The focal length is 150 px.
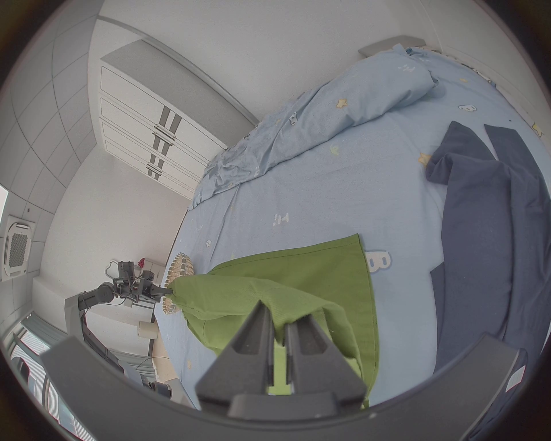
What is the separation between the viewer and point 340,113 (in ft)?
1.067

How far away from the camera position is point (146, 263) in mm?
2416

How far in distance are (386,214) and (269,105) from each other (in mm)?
1520

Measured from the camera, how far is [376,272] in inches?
7.23

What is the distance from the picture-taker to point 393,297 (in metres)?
0.153

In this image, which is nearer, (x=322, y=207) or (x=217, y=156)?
(x=322, y=207)

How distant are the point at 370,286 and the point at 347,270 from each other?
4.2cm

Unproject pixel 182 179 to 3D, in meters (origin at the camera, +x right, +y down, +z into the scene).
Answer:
(-1.268, -0.567, 1.801)

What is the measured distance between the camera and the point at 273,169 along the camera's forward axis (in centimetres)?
51.2

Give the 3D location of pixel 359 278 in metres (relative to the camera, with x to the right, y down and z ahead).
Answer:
(0.126, 0.085, 0.194)

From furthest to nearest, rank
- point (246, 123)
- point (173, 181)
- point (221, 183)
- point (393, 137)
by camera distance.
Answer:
point (173, 181), point (246, 123), point (221, 183), point (393, 137)

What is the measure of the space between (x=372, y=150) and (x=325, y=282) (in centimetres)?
28.6

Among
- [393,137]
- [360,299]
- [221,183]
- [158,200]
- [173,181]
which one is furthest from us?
[158,200]

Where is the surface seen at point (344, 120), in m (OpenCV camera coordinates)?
(0.186, -0.267, 0.327)

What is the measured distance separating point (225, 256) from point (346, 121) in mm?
539

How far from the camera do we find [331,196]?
297mm

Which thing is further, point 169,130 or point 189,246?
point 169,130

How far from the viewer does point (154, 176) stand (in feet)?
5.977

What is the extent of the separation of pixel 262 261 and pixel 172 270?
0.623 metres

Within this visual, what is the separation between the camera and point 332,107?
34.2cm

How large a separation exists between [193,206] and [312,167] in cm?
108.0

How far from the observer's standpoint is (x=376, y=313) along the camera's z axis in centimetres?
15.8

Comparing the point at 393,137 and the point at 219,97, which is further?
the point at 219,97
